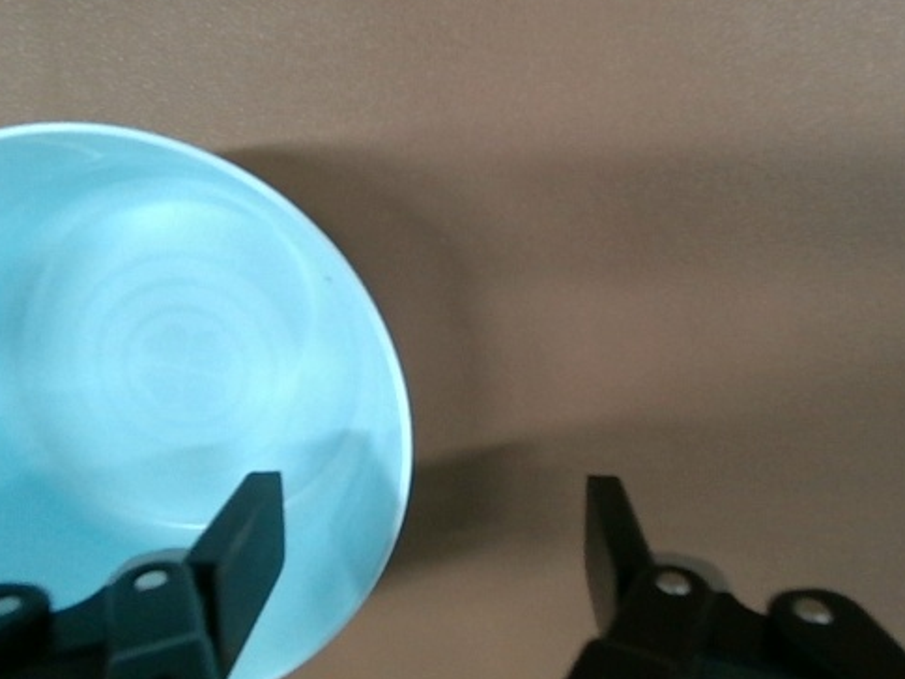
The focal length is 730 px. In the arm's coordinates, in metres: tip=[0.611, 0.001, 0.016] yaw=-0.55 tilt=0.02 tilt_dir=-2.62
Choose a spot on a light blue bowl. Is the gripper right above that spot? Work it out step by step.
Light blue bowl: pixel (122, 330)
Spot straight below the gripper: (444, 472)
Gap right in the picture ≈ -0.077 m
Gap up in the picture ≈ 0.039 m
Picture right, in the arm's axes = (cos(yaw), sin(yaw)) = (cos(-0.55), sin(-0.55)) = (0.853, -0.523)
Picture up, in the arm's axes = (-sin(yaw), cos(yaw)) = (0.523, 0.853)
Move = gap right × picture right + gap up × picture up = -0.077 × (0.853, -0.523) + 0.039 × (0.523, 0.853) = (-0.045, 0.074) m
Target = tip + move = (0.611, 0.001) + (-0.045, 0.074) = (0.566, 0.075) m
Distance to move = √((-0.045)² + 0.074²) = 0.087 m
Lined up (within 0.02 m)? 0.087 ≥ 0.02, so no
